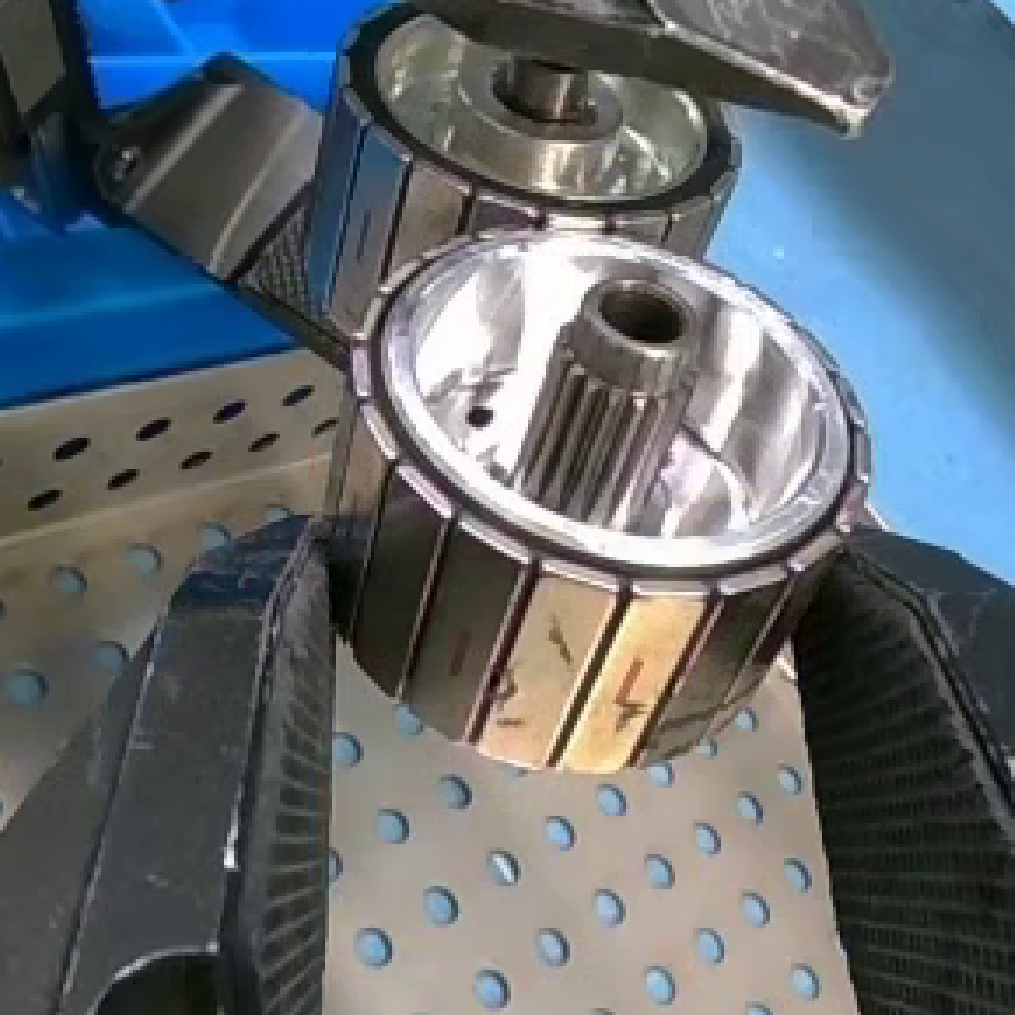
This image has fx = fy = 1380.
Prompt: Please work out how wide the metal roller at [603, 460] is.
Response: approximately 1.2 inches

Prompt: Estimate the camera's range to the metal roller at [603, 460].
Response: approximately 3.3 inches

